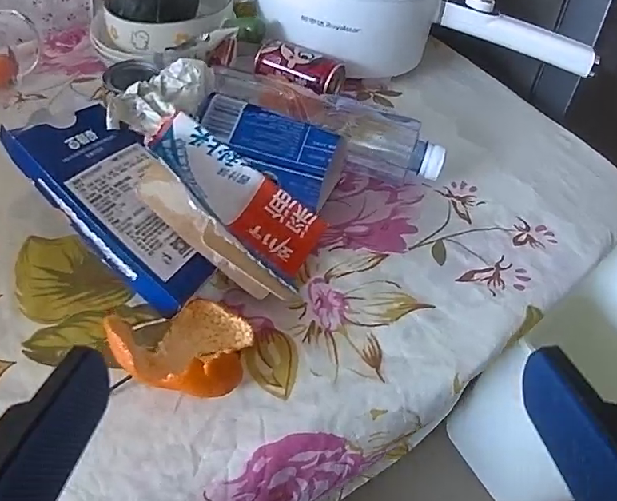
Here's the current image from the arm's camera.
The distance between the lens and the spot at <587, 325> is 560 mm.
The distance from the camera to the spot at <601, 143> comes out to 792 mm.
Out of the spot at <510, 24> and the spot at <34, 307>, the one further from the camera is the spot at <510, 24>.
The spot at <386, 375> appears at a camera distance of 309 mm.
Measured from the camera, the spot at <217, 102> is 393 mm away.
